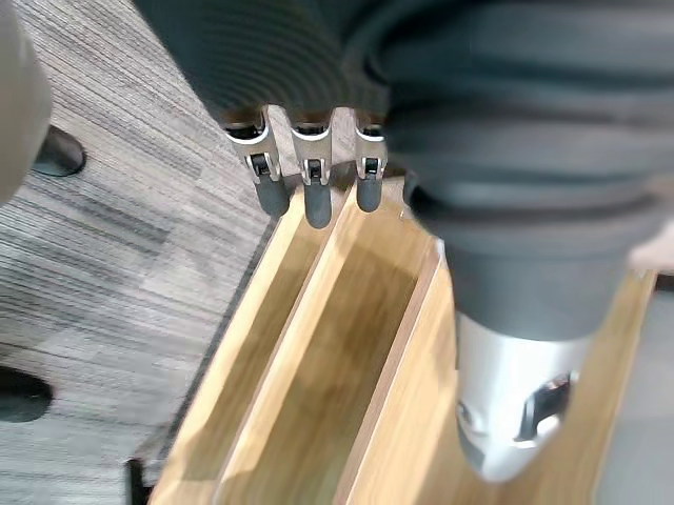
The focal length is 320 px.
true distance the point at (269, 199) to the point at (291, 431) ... 0.282 m
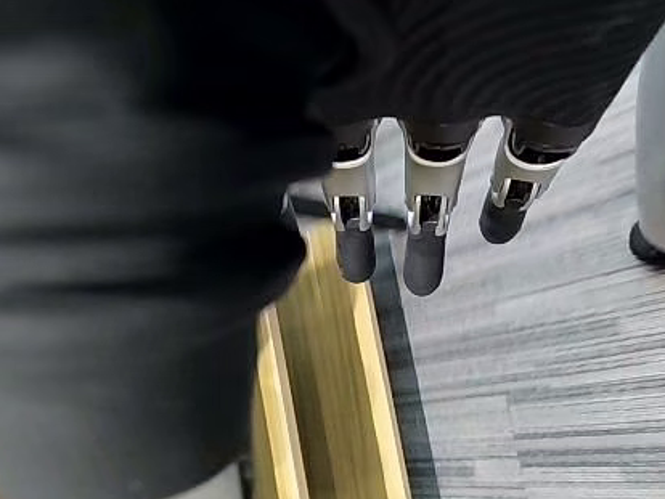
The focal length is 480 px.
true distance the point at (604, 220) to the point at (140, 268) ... 0.583 m
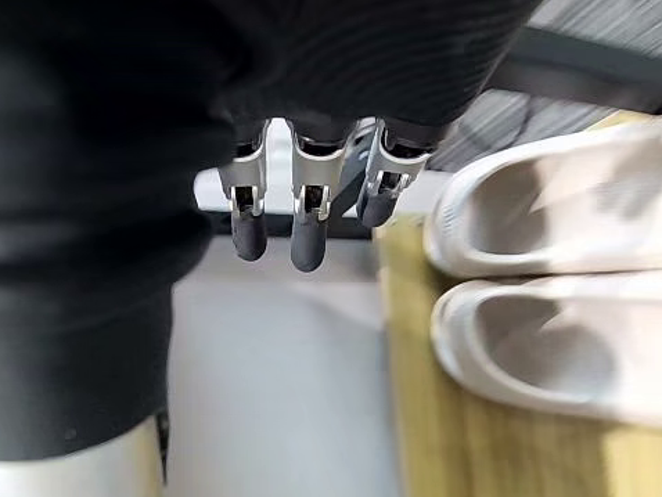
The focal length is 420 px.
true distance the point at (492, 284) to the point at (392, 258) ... 0.130 m
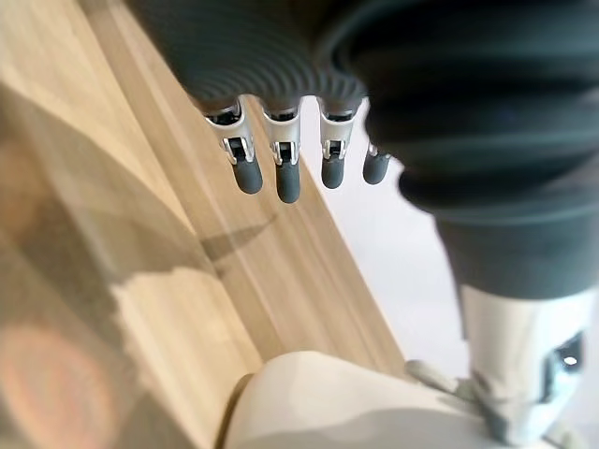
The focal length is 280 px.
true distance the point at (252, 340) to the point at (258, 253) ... 0.039 m
